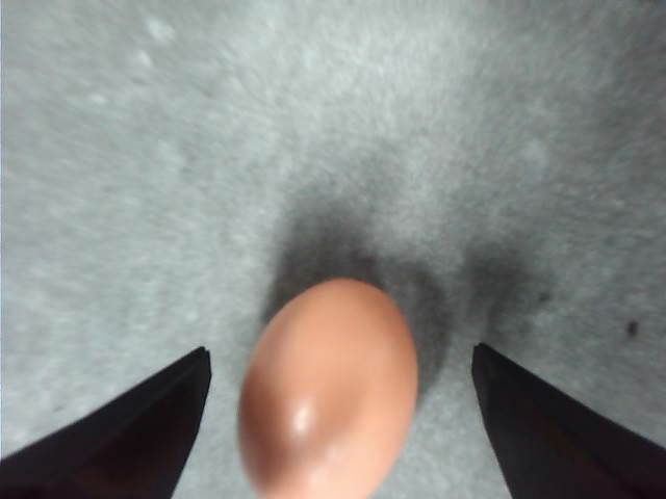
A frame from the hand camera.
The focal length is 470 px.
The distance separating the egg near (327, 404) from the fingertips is 0.7 inches.
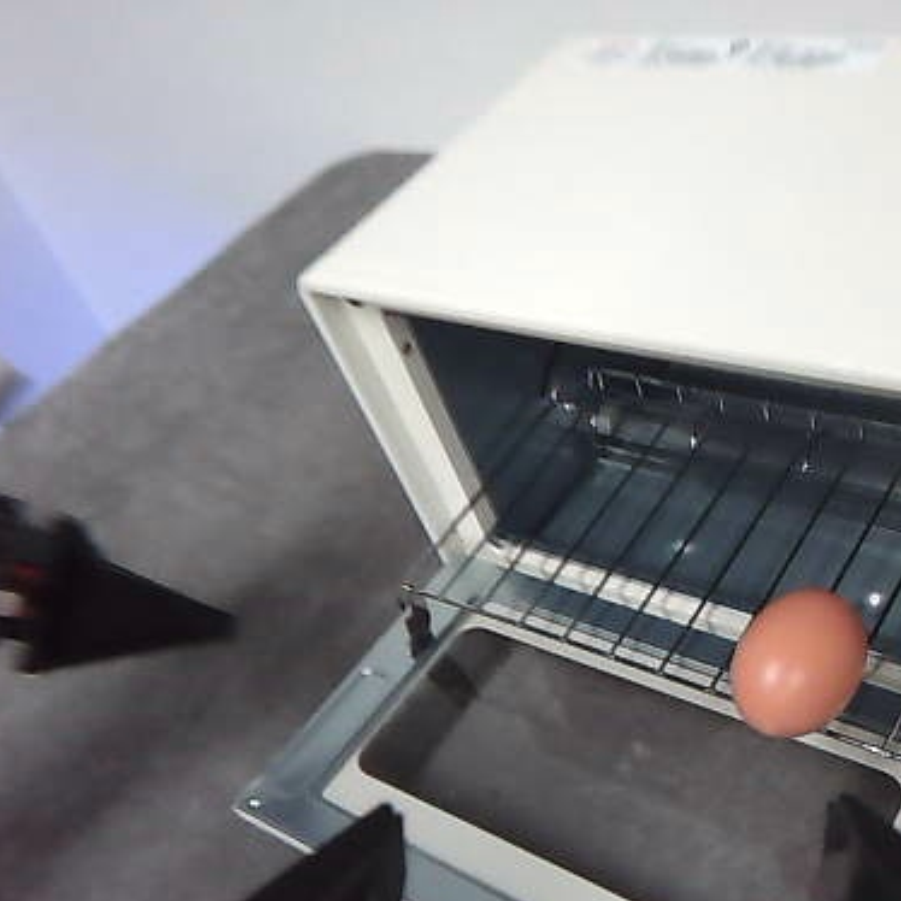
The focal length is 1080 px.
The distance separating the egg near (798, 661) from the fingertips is 10.0 inches.
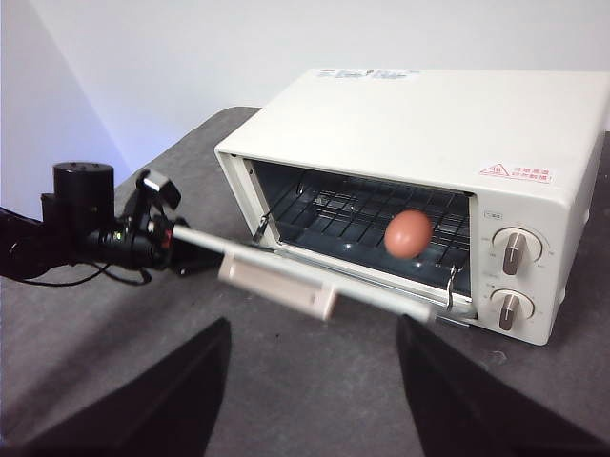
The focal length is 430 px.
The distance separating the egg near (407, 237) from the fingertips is 13.0 inches.
